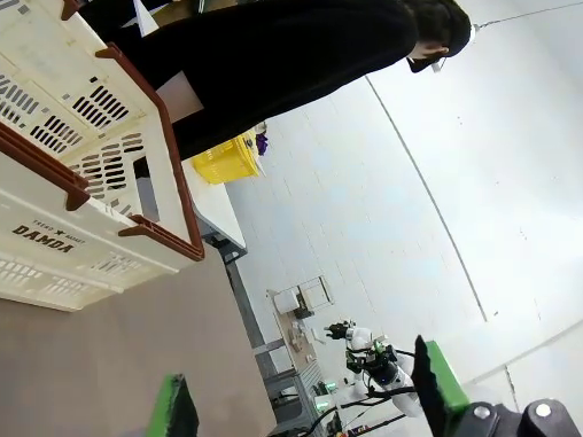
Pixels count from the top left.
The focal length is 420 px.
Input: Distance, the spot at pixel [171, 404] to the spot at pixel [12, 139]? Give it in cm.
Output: ~18.7 cm
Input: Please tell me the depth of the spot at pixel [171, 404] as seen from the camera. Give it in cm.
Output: It's about 10.7 cm away.
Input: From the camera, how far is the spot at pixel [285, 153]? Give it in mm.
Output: Looks like 4944 mm.
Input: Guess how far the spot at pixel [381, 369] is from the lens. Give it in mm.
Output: I'd say 1158 mm.
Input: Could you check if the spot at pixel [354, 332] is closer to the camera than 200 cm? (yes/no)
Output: No.
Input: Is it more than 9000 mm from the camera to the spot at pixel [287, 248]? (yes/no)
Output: No.
